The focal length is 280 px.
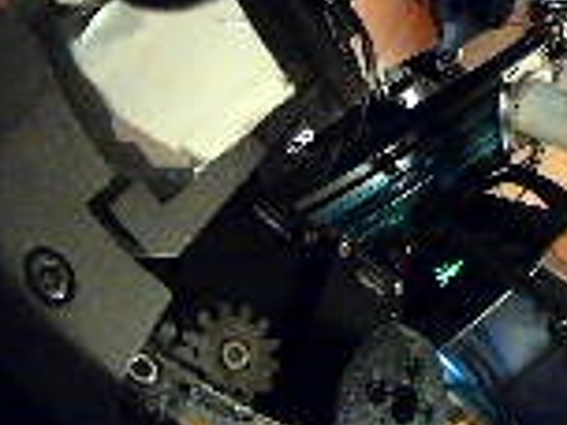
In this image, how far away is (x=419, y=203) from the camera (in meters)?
0.406

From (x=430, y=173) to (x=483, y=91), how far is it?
0.140 meters

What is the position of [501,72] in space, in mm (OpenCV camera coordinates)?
(293, -166, 276)

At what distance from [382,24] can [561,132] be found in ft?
1.030

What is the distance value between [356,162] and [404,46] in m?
0.163

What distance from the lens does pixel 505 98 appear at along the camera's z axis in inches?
11.85

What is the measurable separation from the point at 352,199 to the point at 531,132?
287mm

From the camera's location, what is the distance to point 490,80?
28.5cm

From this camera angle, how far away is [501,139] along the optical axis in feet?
1.190

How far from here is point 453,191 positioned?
1.364 ft

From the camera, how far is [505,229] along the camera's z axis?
38.0cm

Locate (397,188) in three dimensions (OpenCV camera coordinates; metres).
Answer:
(0.147, -0.025, 0.371)

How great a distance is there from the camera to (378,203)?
0.380 m

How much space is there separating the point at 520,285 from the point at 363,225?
21.1 cm

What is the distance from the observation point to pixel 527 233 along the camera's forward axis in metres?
0.342

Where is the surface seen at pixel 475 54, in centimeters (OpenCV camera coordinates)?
(84.8, -65.1, 93.2)

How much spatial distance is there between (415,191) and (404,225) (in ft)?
0.211

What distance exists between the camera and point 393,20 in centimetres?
16.7
